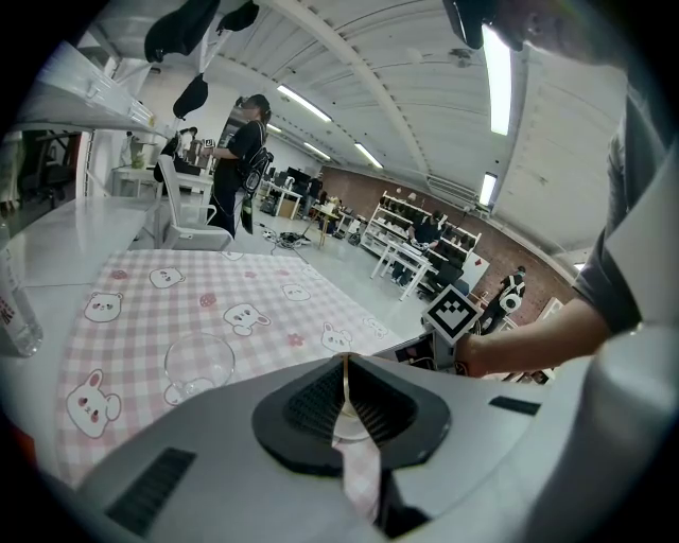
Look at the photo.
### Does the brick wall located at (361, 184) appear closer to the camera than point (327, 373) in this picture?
nope

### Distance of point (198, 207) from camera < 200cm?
yep

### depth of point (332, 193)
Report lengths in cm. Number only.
531.4

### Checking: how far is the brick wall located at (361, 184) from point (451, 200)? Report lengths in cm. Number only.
291.7

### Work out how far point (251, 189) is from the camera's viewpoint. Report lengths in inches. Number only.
46.5

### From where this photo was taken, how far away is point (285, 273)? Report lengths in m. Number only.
0.521

